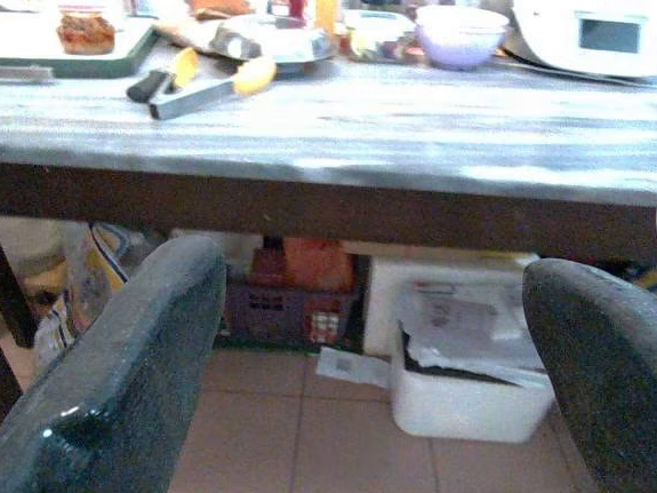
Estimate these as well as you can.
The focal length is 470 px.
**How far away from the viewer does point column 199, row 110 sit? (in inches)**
18.6

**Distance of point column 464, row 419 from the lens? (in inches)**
36.1

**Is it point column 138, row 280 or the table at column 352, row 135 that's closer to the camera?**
point column 138, row 280

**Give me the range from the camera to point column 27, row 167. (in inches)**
15.3

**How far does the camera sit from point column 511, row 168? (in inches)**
15.5

